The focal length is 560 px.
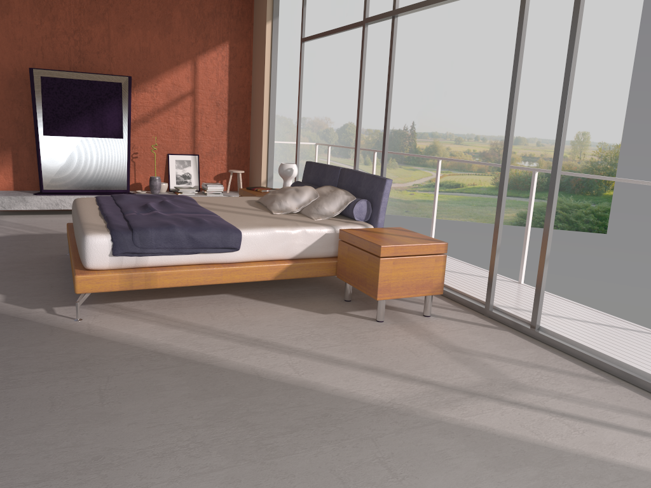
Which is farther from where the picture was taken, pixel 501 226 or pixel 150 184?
pixel 150 184

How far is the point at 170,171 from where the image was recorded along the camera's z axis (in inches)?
327

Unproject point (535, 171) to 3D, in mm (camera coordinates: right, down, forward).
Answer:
(1769, -613, 4746)

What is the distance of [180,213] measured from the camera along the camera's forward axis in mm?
4461

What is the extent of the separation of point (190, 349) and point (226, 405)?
28.5 inches

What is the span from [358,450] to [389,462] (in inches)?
5.6

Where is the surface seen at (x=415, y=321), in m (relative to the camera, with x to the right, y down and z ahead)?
(0.64, 0.56, 4.04)

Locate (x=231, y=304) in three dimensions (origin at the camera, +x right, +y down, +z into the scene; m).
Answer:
(-0.70, 0.45, 4.20)

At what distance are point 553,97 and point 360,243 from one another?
2143cm

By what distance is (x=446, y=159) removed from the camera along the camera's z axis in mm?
5812

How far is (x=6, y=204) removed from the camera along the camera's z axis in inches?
277

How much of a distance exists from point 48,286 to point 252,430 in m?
2.68

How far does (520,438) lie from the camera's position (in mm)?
2552

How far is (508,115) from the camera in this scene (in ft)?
13.0

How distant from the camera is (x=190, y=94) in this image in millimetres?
8270

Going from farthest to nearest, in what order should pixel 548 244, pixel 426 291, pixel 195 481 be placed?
pixel 426 291 → pixel 548 244 → pixel 195 481

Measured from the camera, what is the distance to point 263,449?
2349mm

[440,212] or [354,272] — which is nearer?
[354,272]

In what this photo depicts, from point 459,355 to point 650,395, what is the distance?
1.03 meters

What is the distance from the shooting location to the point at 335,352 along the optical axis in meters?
3.41

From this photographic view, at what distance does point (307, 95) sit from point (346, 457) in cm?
2394

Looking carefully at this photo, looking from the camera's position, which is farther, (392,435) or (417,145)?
(417,145)

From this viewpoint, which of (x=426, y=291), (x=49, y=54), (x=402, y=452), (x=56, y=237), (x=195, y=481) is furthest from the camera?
(x=49, y=54)
